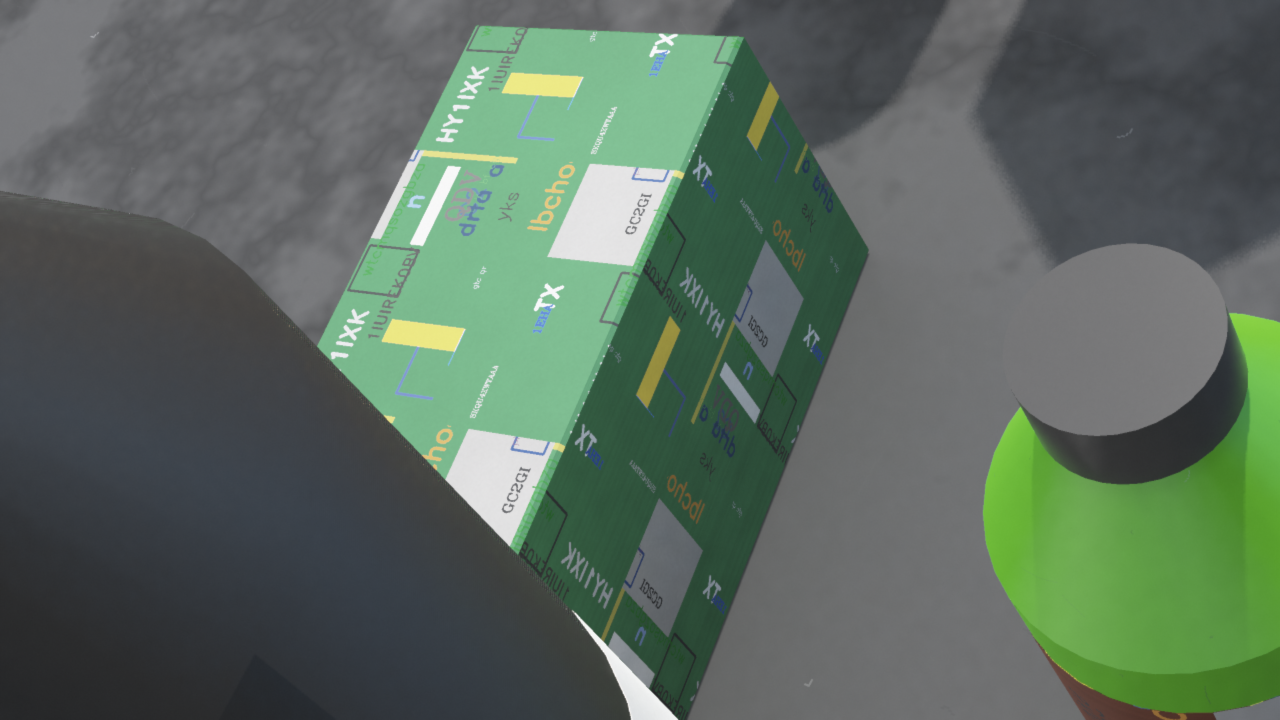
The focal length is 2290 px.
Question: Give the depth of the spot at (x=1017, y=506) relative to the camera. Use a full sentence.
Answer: The picture puts the spot at (x=1017, y=506) at a depth of 328 mm.

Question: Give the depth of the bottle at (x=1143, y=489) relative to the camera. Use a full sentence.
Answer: The picture puts the bottle at (x=1143, y=489) at a depth of 306 mm.

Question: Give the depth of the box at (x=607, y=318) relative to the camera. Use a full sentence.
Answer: The picture puts the box at (x=607, y=318) at a depth of 418 mm.

